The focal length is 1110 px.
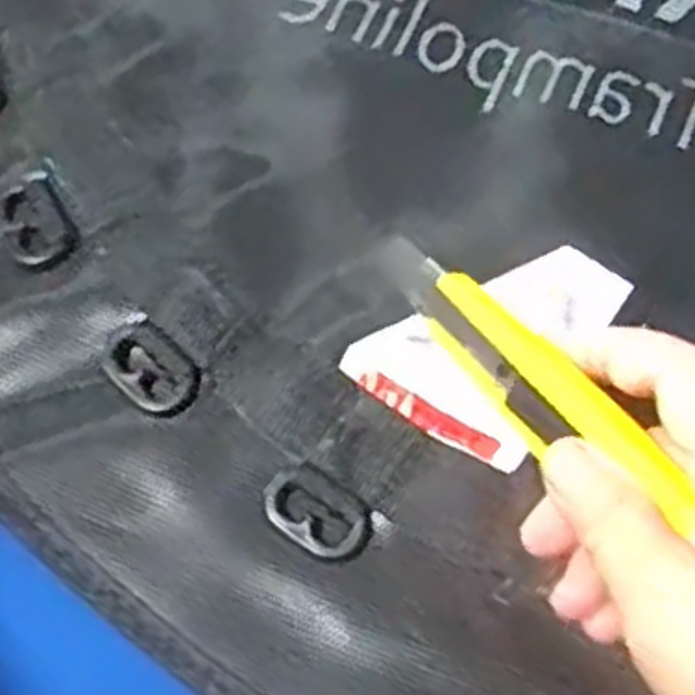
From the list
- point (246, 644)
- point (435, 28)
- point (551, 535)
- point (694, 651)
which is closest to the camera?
point (694, 651)

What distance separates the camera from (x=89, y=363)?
42.4cm

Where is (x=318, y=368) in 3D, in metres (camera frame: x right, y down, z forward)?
(-0.011, 0.008, 0.419)

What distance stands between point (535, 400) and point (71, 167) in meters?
0.226

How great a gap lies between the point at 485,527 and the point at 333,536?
5.5 centimetres

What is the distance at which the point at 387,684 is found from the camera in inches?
15.13

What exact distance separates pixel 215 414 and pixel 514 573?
12.6 centimetres

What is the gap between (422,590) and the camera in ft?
1.287

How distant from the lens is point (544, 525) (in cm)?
34.7

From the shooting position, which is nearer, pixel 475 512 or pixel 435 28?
pixel 475 512

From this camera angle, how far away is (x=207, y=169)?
0.468 metres

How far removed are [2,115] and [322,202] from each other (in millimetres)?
139

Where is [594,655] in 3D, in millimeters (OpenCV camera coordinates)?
(86, 107, 376)

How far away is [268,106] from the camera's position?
47.8cm

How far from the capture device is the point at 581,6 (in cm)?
48.0

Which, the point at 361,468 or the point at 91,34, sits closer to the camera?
the point at 361,468

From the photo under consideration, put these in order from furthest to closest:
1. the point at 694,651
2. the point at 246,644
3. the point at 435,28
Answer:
the point at 435,28, the point at 246,644, the point at 694,651

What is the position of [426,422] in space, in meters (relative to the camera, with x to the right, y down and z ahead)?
(0.030, 0.028, 0.414)

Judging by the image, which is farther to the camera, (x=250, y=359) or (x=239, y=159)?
(x=239, y=159)

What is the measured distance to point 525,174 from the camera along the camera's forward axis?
18.07 inches

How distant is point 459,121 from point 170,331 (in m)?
0.152

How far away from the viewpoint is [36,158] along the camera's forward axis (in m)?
0.463

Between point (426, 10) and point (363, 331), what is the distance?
0.154 m
